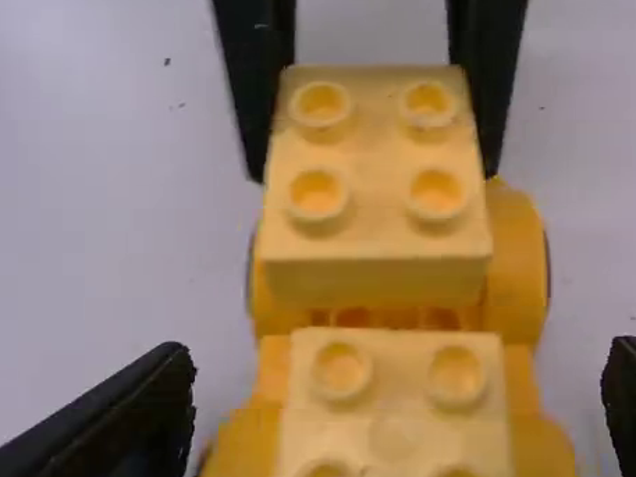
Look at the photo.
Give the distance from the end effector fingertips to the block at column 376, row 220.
My estimate: 3.3 cm.
